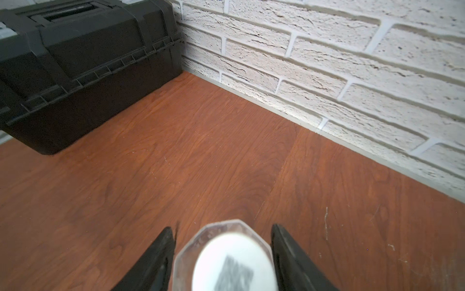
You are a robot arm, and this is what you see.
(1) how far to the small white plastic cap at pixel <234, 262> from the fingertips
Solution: 25 millimetres.
